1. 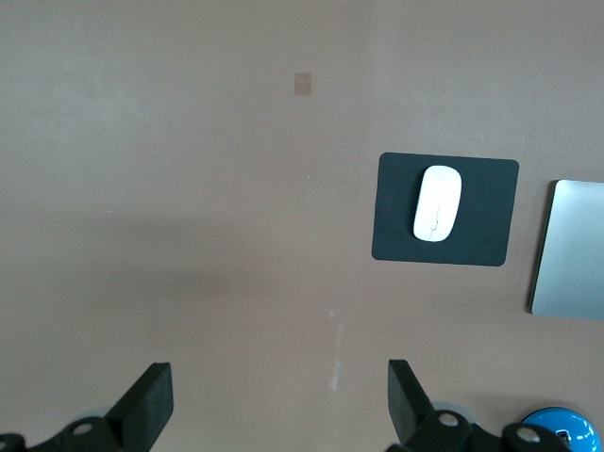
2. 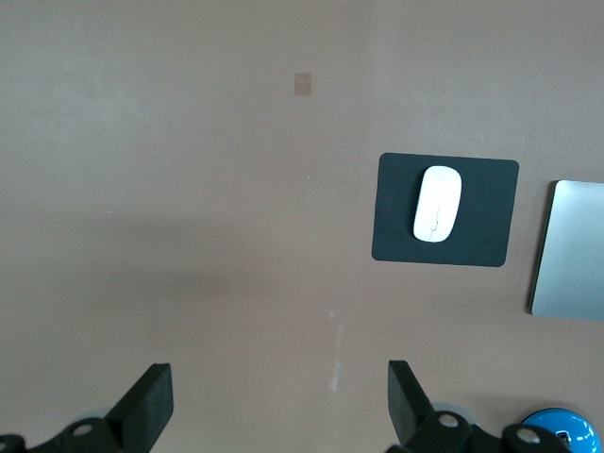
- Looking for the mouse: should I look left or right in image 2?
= right
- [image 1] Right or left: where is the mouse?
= right
